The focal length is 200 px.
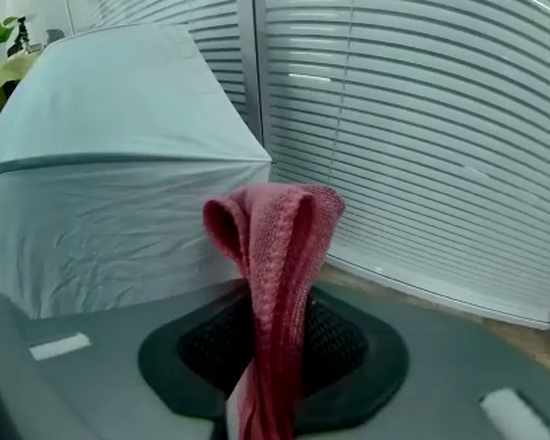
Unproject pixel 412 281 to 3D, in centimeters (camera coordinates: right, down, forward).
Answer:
(41.1, 20.2, 55.8)

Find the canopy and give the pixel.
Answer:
(103,189)

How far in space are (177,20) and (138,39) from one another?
25.6cm

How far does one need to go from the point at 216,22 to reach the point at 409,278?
32.78 inches

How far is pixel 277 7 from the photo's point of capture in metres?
0.221

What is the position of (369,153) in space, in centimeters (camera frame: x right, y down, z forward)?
(18.4, -12.2, 35.3)

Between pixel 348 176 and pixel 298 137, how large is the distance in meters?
0.138

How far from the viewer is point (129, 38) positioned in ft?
0.573

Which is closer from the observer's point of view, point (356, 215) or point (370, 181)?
point (370, 181)

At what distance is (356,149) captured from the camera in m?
0.362

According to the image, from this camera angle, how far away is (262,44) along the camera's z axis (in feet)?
0.924

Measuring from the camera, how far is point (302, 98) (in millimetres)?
335

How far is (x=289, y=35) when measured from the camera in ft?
0.831

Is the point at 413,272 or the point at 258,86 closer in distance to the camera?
the point at 258,86

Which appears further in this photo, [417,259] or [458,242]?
[417,259]

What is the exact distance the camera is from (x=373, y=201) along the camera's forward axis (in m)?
0.433

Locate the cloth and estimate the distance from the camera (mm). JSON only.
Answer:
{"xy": [274, 231], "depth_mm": 86}

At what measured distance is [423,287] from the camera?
0.548 metres

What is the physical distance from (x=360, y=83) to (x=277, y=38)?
0.171 meters
